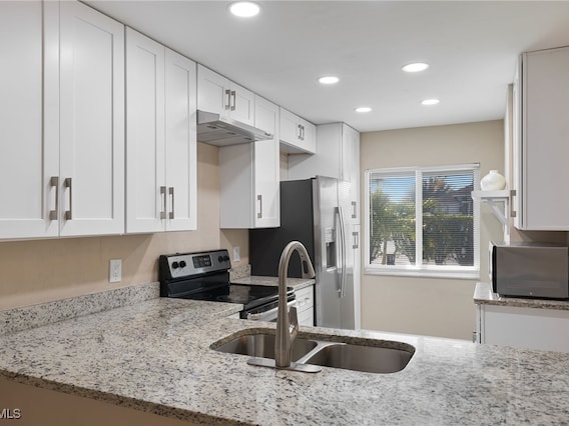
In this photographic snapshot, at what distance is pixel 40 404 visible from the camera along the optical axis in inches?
60.2

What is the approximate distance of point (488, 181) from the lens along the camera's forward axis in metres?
3.34

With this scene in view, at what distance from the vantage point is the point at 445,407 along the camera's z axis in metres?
1.10

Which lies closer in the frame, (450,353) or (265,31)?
(450,353)

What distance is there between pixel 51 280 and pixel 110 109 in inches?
34.0

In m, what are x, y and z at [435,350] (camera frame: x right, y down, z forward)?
(0.54, 0.50, 1.58)

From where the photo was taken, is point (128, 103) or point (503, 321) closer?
point (128, 103)

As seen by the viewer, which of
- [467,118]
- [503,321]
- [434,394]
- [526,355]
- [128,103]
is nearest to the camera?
[434,394]

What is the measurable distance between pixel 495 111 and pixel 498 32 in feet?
6.32

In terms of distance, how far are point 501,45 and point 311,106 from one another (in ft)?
5.38

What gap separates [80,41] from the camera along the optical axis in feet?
6.21

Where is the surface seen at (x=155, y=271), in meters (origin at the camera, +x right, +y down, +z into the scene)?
(-0.82, 0.37, 2.74)

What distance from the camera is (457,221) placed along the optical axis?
15.5ft

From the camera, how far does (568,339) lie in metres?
2.58

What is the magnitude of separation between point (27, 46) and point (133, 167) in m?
0.71

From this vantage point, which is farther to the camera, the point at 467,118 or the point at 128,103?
the point at 467,118

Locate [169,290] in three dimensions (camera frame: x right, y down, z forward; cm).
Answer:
(-73, 49, 274)

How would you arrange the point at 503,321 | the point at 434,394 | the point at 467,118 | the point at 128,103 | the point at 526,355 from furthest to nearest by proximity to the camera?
the point at 467,118 > the point at 503,321 > the point at 128,103 > the point at 526,355 > the point at 434,394

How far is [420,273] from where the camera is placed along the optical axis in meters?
4.83

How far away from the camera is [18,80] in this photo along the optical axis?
161 cm

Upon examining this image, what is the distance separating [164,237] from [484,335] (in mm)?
2169

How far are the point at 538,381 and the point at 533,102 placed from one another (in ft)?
6.13

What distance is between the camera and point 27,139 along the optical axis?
1640 mm
